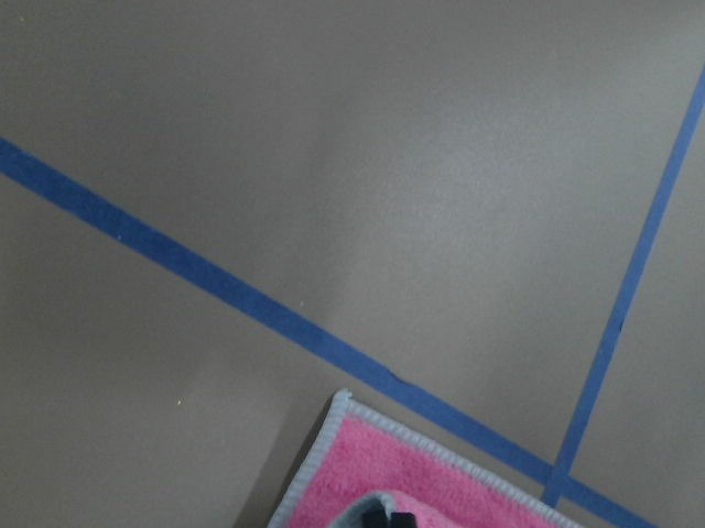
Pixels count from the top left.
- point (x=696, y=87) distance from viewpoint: 29.2 cm
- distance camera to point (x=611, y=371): 25.9 cm
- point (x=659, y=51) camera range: 28.3 cm
